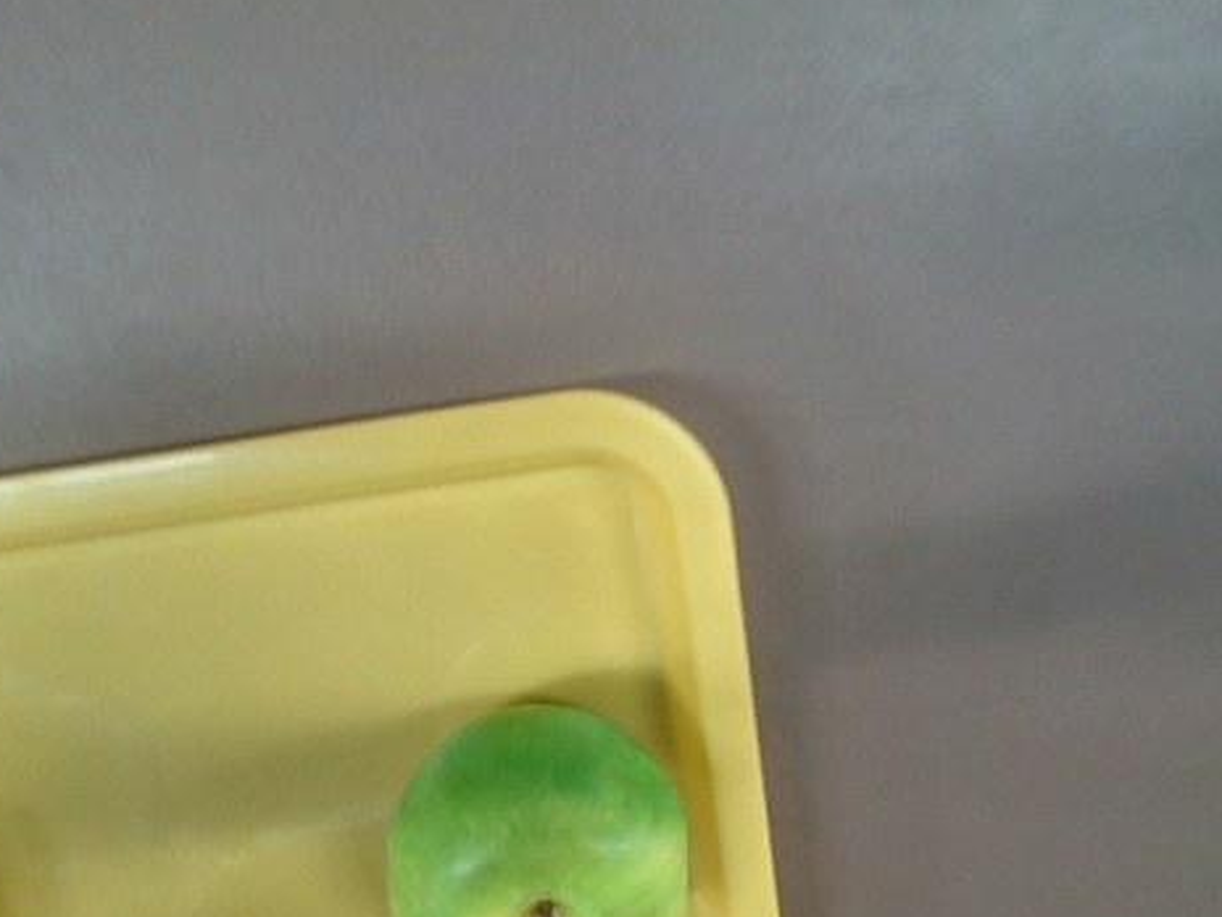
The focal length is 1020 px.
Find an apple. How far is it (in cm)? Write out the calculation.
Position in the image: (538, 862)
Endpoints: (388, 864), (688, 864)
Apparent span = 688 - 388 = 300 px
True span ≈ 7.8 cm
Distance from the camera = focal length × true span / apparent span = 1020 × 7.8 / 300 = 26.5 cm
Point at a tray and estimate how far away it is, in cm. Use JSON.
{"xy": [230, 639], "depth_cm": 28.7}
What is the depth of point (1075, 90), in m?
0.253
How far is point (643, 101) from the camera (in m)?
0.250
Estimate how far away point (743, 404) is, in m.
0.277
